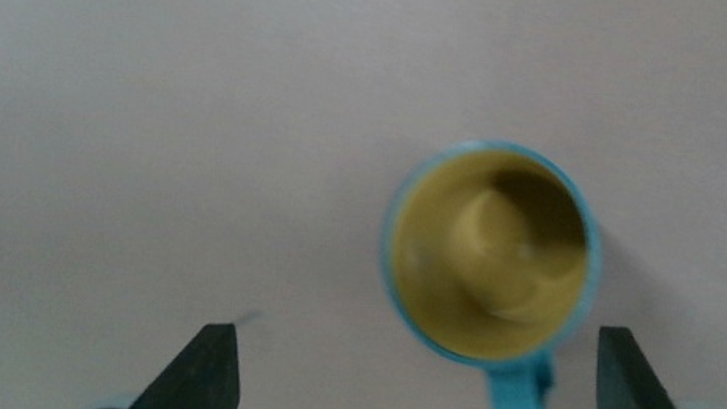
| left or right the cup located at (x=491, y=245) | right |
